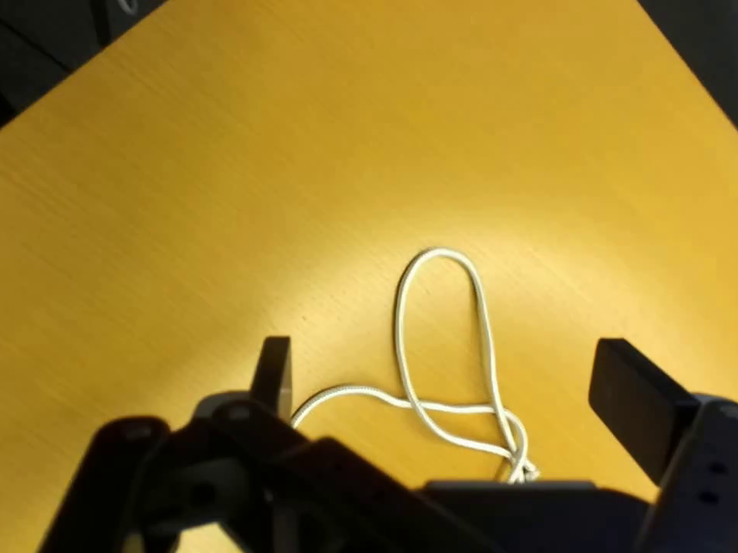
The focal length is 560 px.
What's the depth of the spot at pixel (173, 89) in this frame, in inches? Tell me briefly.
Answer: I'd say 15.1 in.
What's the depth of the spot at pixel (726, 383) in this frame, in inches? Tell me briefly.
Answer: I'd say 21.0 in.
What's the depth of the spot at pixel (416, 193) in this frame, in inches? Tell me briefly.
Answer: I'd say 17.3 in.
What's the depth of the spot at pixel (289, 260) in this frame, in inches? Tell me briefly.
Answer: I'd say 15.9 in.
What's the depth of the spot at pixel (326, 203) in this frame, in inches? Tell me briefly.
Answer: I'd say 16.3 in.
